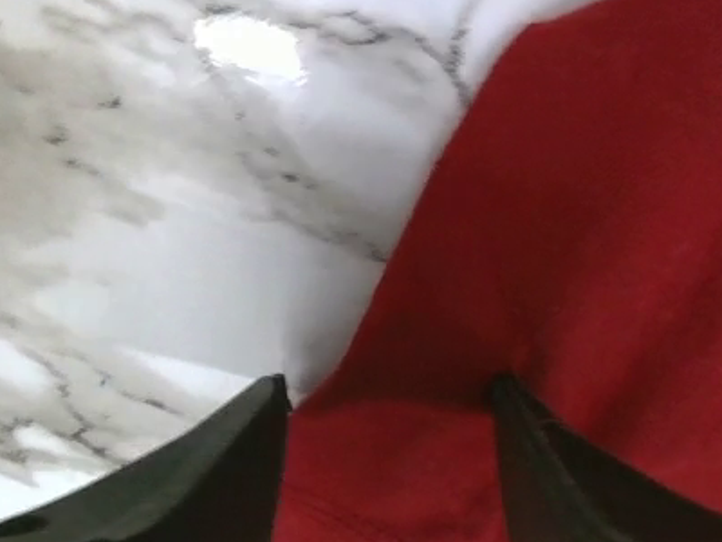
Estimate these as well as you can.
> What's the range from the camera to the spot at pixel (513, 521)? Report lengths in inches. Leave out the unit.
4.6
> What depth does the camera see the spot at pixel (323, 233) at? Report lengths in inches. Leave out the unit.
5.4
> Please report the distance between the lens and the spot at pixel (493, 477). Report lengths in inches. Leave out the unit.
6.2
> The spot at pixel (62, 277) further away than the spot at pixel (502, 185)?
Yes.
